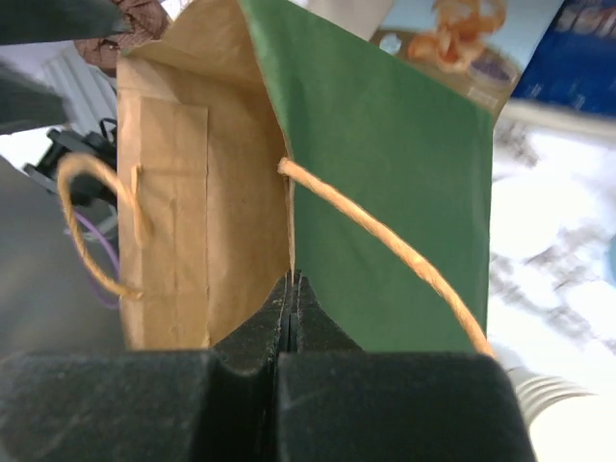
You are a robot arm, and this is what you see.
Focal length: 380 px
Q1. Tell me the distance from the camera to the surface at (481, 135). I need it in centimeters.
A1. 30.0

Q2. For my depth test, please say which of the surface at (553, 272) and the surface at (301, 58) is the farther object.
A2. surface at (553, 272)

Q3. From where this photo was taken, how far away is the surface at (274, 334), in centimeters?
A3. 8.8

Q4. Next, the distance between the surface at (553, 272) and the surface at (362, 141). I need it in centimeters.
A4. 35.7

Q5. Give the 3D distance separating the surface at (274, 334) and the surface at (481, 135). I need it in centimeters.
A5. 27.6

Q6. Check whether the surface at (555, 306) lies at a greater depth than the surface at (362, 141). Return a boolean.
A6. True

Q7. Find the distance between the surface at (61, 33) and the camera. I need it in centimeters.
A7. 20.1

Q8. how far is the surface at (555, 306) from the surface at (301, 58) in real life
I need it in centimeters.
A8. 41.5

